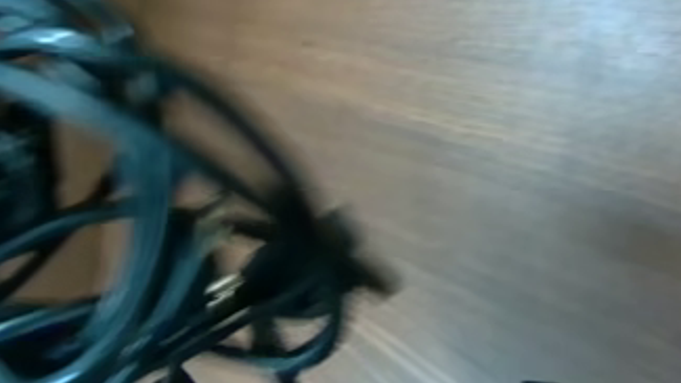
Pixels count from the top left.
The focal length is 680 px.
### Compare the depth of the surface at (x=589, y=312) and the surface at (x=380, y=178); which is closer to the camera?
surface at (x=589, y=312)

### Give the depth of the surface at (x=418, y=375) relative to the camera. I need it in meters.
0.424

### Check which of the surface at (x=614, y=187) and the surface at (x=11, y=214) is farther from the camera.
surface at (x=614, y=187)

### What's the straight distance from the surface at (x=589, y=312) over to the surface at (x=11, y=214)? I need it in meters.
0.267

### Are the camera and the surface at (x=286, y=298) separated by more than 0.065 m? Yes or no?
yes

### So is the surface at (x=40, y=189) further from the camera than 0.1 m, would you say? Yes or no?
yes

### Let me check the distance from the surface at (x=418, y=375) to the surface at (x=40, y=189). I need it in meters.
0.305

